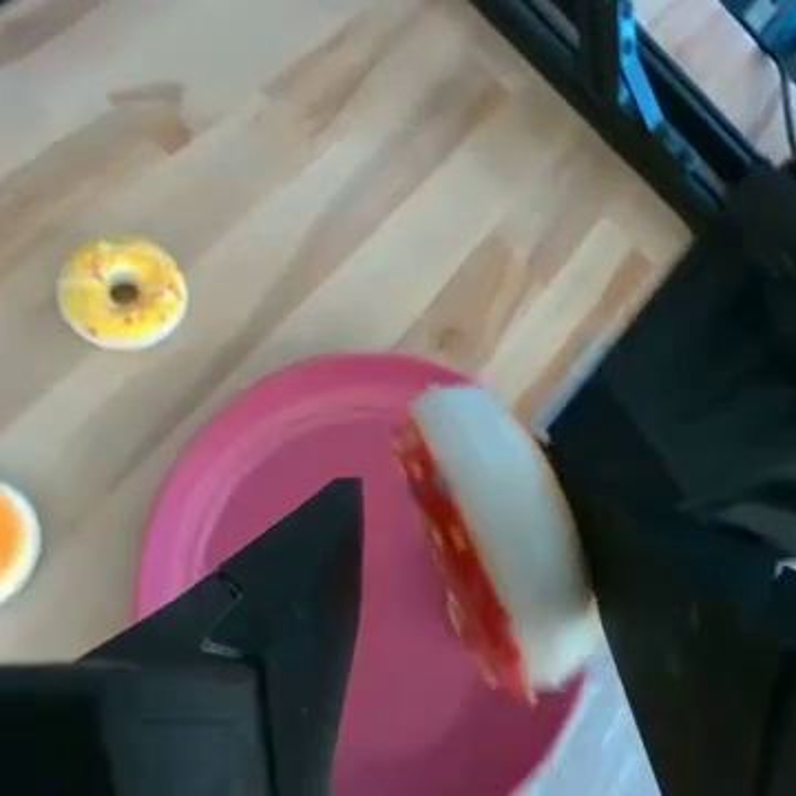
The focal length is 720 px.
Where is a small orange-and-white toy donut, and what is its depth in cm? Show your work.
Pixel: (122, 295)
Opposite edges: (58, 292), (184, 292)
Size in the image = 184 − 58 = 126 px
Actual size ≈ 4.8 cm
Depth = focal length × actual size / size in the image = 720 × 4.8 / 126 = 27.4 cm
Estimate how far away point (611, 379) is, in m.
0.12
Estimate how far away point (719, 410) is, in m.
0.11
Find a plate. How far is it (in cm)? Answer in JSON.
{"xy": [436, 739], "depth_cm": 30.1}
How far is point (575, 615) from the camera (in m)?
0.10
